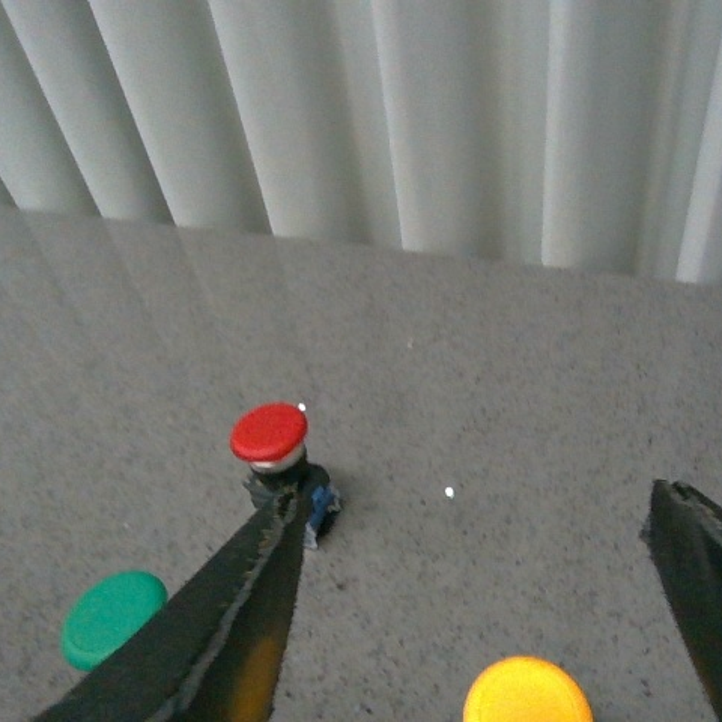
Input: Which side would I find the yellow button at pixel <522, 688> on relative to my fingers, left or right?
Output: Right.
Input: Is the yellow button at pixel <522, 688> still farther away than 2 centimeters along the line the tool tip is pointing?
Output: Yes.
